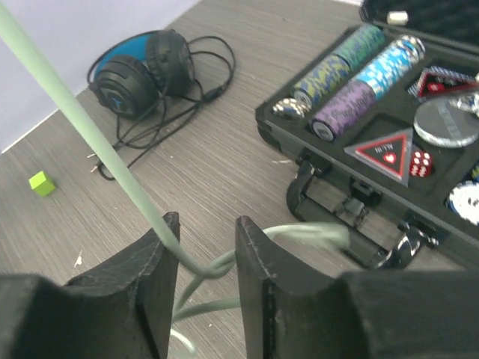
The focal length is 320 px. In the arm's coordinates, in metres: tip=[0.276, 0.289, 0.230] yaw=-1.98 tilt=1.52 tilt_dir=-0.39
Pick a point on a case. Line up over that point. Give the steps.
Case: pixel (474, 34)
Going straight down, the gripper lands at: (266, 329)
Error right in the picture ≈ 0.281 m
Error up in the picture ≈ 0.285 m
Picture right, in the arm's axes = (cos(yaw), sin(yaw)) = (cos(-1.98), sin(-1.98)) = (-0.398, -0.917)
Picture up, in the arm's axes = (-sin(yaw), cos(yaw)) = (0.917, -0.398)
Move = error right × picture right + error up × picture up = 0.281 × (-0.398, -0.917) + 0.285 × (0.917, -0.398) = (0.150, -0.371) m
New position = tip + move = (0.276, 0.289) + (0.150, -0.371) = (0.426, -0.082) m
Length of the move = √(0.150² + (-0.371)²) = 0.400 m
Already lined up (within 0.02 m)? 0.400 ≥ 0.02, so no
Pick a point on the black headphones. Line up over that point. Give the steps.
Black headphones: pixel (142, 71)
Going straight down, the gripper lands at: (266, 329)
Error right in the picture ≈ -0.134 m
Error up in the picture ≈ 0.340 m
Picture right, in the arm's axes = (cos(yaw), sin(yaw)) = (cos(-1.98), sin(-1.98)) = (-0.398, -0.917)
Picture up, in the arm's axes = (-sin(yaw), cos(yaw)) = (0.917, -0.398)
Move = error right × picture right + error up × picture up = -0.134 × (-0.398, -0.917) + 0.340 × (0.917, -0.398) = (0.365, -0.012) m
New position = tip + move = (0.276, 0.289) + (0.365, -0.012) = (0.641, 0.277) m
Length of the move = √(0.365² + (-0.012)²) = 0.365 m
Already lined up (within 0.02 m)? 0.365 ≥ 0.02, so no
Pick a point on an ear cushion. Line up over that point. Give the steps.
Ear cushion: pixel (168, 60)
Going straight down, the gripper lands at: (266, 329)
Error right in the picture ≈ -0.094 m
Error up in the picture ≈ 0.353 m
Picture right, in the arm's axes = (cos(yaw), sin(yaw)) = (cos(-1.98), sin(-1.98)) = (-0.398, -0.917)
Picture up, in the arm's axes = (-sin(yaw), cos(yaw)) = (0.917, -0.398)
Move = error right × picture right + error up × picture up = -0.094 × (-0.398, -0.917) + 0.353 × (0.917, -0.398) = (0.361, -0.054) m
New position = tip + move = (0.276, 0.289) + (0.361, -0.054) = (0.637, 0.235) m
Length of the move = √(0.361² + (-0.054)²) = 0.365 m
Already lined up (within 0.02 m)? 0.365 ≥ 0.02, so no
